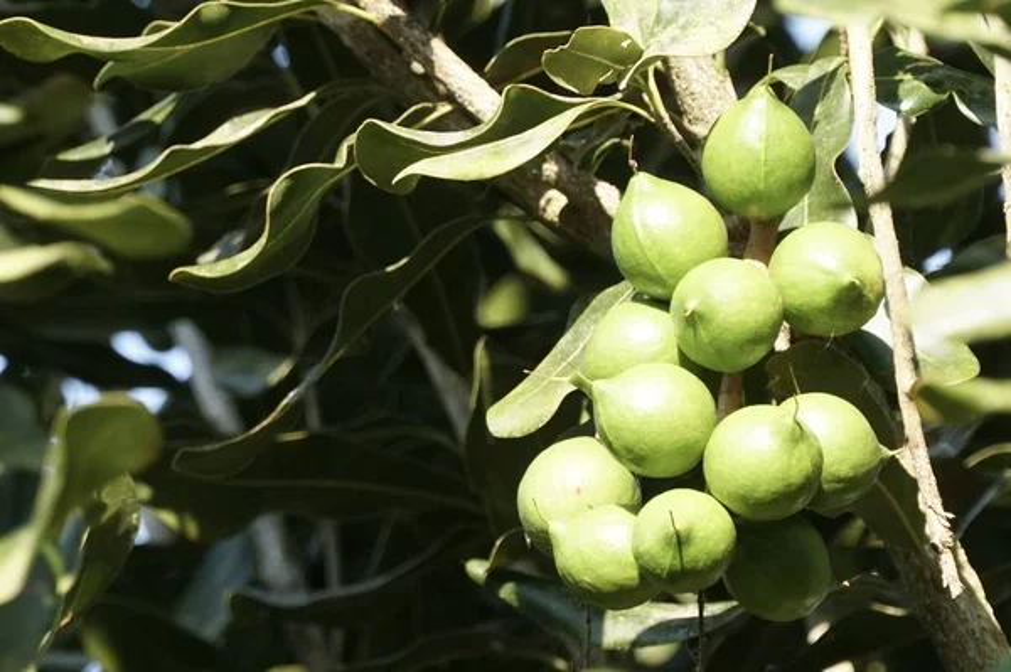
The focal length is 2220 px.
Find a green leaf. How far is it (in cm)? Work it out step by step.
Pixel: (307, 484)
Endpoints: (149, 501), (459, 477)
Span in the image = sqrt((459 - 149)^2 + (501 - 477)^2) = 311 px
Real span: about 11.1 cm
Distance from the camera = focal length * real span / span in the image = 2220 * 11.1 / 311 = 79.2 cm
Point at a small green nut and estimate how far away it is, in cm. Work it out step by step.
Pixel: (759, 157)
Endpoints: (757, 218), (760, 86)
Span in the image = sqrt((760 - 757)^2 + (218 - 86)^2) = 132 px
Real span: about 3.4 cm
Distance from the camera = focal length * real span / span in the image = 2220 * 3.4 / 132 = 57.2 cm
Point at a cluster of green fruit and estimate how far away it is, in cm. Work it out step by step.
Pixel: (684, 411)
Endpoints: (669, 588), (770, 93)
Span in the image = sqrt((770 - 669)^2 + (588 - 93)^2) = 505 px
Real span: about 12.8 cm
Distance from the camera = focal length * real span / span in the image = 2220 * 12.8 / 505 = 56.3 cm
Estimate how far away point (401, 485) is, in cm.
82.5
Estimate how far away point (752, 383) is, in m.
0.612
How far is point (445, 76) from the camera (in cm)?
67.0
